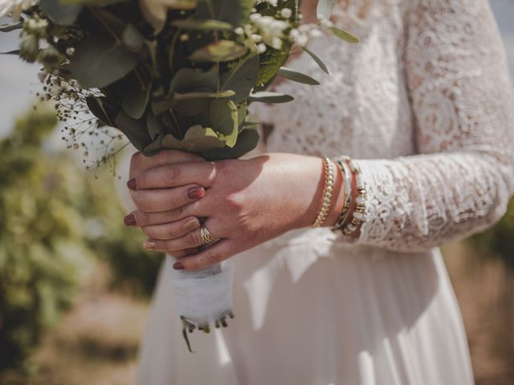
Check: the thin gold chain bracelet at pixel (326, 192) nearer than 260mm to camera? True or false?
False
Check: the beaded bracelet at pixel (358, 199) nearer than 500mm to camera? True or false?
False
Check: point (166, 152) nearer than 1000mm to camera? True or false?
True
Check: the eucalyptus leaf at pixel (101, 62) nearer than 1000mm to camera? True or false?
True
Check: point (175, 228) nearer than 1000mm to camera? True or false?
True
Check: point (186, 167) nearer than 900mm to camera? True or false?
True
